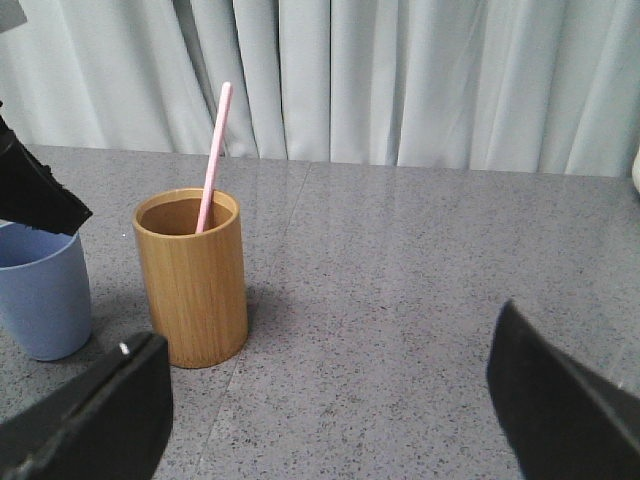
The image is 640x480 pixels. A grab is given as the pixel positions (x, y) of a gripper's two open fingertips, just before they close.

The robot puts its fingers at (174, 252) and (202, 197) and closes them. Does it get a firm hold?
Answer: No

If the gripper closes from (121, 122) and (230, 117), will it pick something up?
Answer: No

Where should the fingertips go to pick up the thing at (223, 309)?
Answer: [[131, 229], [245, 216]]

